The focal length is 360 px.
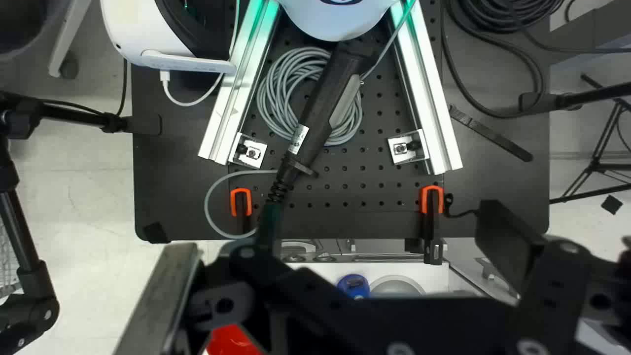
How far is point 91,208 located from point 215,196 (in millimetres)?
1036

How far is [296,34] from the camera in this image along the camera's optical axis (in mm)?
517

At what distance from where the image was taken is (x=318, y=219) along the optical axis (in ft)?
1.75

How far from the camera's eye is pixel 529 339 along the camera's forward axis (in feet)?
0.23

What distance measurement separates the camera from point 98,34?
1.28 meters

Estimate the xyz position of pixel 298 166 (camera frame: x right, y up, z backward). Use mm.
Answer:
(-24, 16, -481)

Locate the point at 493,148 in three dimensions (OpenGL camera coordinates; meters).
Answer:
(0.263, 0.045, -0.538)

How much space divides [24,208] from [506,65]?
1565 millimetres

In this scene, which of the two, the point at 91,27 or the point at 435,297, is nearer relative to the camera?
the point at 435,297

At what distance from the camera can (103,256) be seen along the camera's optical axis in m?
1.32

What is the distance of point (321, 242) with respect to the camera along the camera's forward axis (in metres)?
1.01

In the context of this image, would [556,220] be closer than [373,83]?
No

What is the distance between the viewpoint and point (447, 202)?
0.54 m

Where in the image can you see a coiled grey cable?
[272, 97]

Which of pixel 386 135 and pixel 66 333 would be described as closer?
pixel 386 135

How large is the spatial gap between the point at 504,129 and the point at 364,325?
0.55 metres

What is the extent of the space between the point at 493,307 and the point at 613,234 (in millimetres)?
1602

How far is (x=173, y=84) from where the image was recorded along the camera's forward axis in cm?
51.9

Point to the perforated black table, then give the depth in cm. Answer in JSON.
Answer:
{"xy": [345, 226], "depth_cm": 53.4}
